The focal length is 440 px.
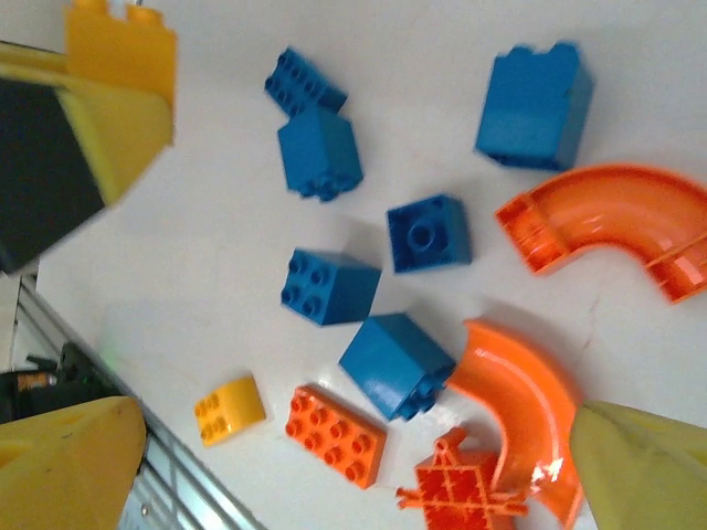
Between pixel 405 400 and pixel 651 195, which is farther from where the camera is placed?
pixel 405 400

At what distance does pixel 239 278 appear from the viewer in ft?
1.038

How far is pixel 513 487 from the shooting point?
0.580 ft

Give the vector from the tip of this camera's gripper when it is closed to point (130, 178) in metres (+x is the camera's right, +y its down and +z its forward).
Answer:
(-0.073, -0.062, 0.046)

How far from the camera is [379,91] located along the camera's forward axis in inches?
9.60

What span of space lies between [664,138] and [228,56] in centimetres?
29.8

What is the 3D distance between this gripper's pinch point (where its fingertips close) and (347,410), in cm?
16.2

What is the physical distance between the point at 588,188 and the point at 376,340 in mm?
108

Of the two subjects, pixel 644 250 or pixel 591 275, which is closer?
pixel 644 250

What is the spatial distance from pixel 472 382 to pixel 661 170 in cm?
10.9

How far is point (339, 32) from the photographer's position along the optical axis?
264 mm

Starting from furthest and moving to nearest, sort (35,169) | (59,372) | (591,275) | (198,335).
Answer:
(59,372) → (198,335) → (591,275) → (35,169)

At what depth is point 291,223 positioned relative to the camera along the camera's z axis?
0.932 feet

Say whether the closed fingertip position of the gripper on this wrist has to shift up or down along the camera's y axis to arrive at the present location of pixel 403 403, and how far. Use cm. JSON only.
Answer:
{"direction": "down", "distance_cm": 2.8}

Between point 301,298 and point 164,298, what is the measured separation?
212 millimetres

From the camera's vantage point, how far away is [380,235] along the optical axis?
0.240m

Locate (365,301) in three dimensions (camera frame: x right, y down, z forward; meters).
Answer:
(0.007, 0.020, 0.235)

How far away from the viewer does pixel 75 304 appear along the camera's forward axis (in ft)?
1.677

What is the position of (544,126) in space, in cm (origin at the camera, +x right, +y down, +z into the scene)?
(7.1, -5.1, 15.8)

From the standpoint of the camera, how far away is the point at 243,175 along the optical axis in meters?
0.318

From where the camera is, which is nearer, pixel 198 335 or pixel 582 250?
pixel 582 250

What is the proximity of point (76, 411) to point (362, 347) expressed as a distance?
13.6 cm

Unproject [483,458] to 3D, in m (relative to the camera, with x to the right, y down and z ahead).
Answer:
(0.057, 0.084, 0.186)

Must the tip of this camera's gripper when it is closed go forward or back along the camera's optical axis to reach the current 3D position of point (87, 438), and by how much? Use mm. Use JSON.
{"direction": "back", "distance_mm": 17}

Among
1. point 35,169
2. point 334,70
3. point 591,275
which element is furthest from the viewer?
point 334,70

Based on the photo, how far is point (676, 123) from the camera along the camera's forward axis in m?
0.158

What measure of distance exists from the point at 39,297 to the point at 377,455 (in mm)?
578
